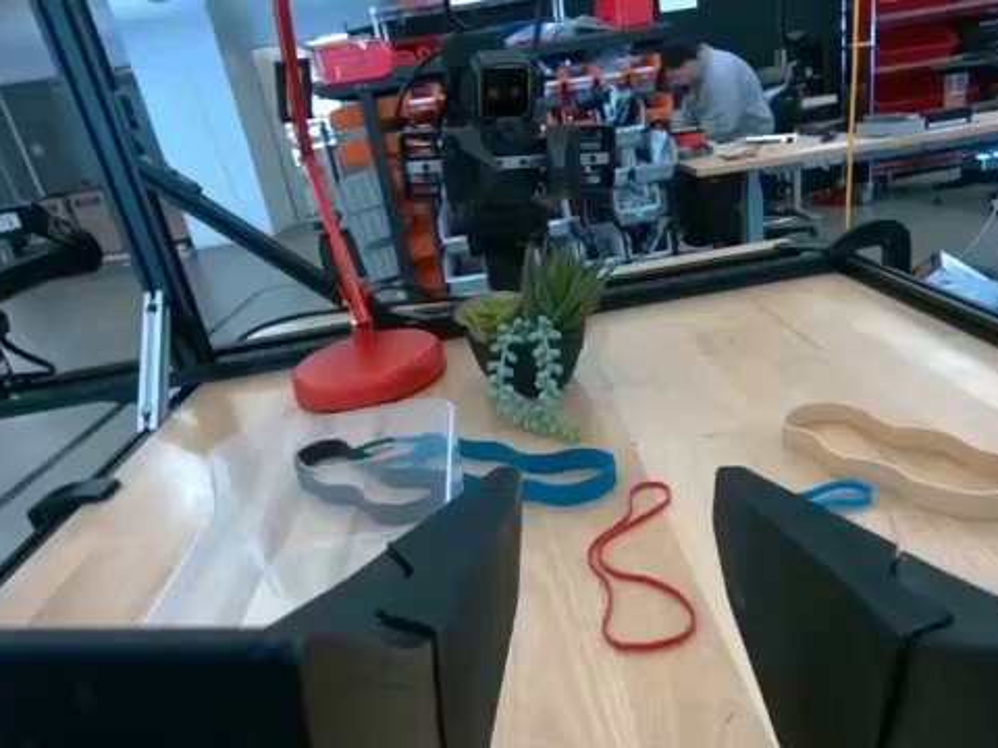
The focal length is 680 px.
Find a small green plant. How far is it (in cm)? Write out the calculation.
Pixel: (527, 412)
Edge pixels: (516, 319), (538, 434)
Size in the image = √((538 - 516)² + (434 - 319)²) = 117 px
Physical size ≈ 9.3 cm
Distance from the camera = focal length · physical size / size in the image = 680 · 9.3 / 117 = 54.1 cm
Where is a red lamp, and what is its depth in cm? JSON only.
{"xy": [373, 366], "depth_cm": 61.1}
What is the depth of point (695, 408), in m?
0.51
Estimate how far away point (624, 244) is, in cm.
240.7
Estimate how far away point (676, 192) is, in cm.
252.3
